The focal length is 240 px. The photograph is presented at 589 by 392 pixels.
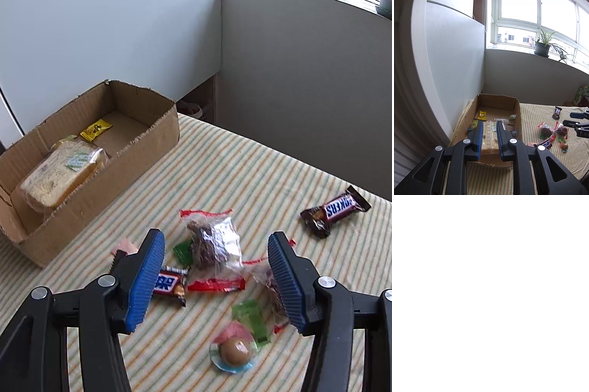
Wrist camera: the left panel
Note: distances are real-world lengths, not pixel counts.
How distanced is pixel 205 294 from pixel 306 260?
0.148 metres

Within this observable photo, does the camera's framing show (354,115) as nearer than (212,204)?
No

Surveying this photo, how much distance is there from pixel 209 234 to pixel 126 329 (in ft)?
0.511

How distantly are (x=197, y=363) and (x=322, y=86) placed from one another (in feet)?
2.256

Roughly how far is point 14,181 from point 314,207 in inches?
16.73

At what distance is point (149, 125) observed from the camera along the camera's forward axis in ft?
1.146

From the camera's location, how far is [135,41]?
0.400 m

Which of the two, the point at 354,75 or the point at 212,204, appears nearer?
the point at 212,204

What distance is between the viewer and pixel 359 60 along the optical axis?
423 mm

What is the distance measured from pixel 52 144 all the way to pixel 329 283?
38.9 cm

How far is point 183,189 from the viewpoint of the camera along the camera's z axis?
285mm

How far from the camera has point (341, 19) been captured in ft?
1.231

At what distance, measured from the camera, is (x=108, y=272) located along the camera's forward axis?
22.7cm

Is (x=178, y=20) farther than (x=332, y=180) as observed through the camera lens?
Yes

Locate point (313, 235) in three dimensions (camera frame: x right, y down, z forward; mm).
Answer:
(128, 46, 236)

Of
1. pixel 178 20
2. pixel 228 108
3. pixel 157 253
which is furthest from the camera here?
pixel 228 108

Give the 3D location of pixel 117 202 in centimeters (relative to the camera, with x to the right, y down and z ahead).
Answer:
(-9.6, 0.9, 28.0)

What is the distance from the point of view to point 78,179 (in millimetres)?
261

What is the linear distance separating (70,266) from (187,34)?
573mm

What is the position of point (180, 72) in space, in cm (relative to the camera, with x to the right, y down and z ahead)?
(-4.6, -32.8, 56.9)

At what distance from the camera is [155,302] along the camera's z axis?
20.9 centimetres

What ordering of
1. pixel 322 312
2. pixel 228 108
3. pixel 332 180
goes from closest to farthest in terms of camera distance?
pixel 322 312 → pixel 332 180 → pixel 228 108

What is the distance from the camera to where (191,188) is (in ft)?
0.934
